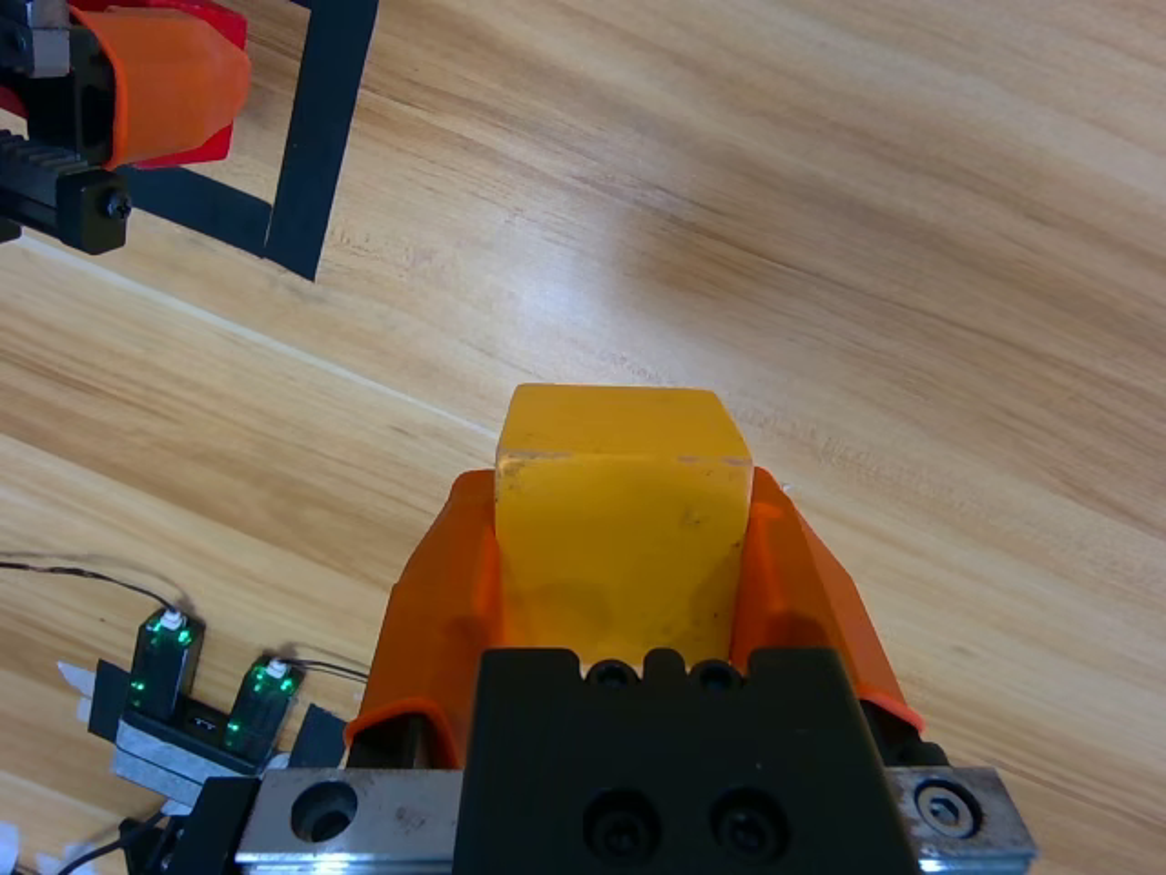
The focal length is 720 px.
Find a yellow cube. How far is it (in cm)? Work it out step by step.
Position in the image: (625, 483)
Edges: (496, 522), (744, 529)
Size in the image = sqrt((744 - 496)^2 + (529 - 522)^2) = 248 px
True size ≈ 4.3 cm
Depth = focal length * true size / size in the image = 720 * 4.3 / 248 = 12.5 cm
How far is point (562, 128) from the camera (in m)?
0.222
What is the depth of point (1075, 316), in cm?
22.4
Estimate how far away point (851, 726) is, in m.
0.075
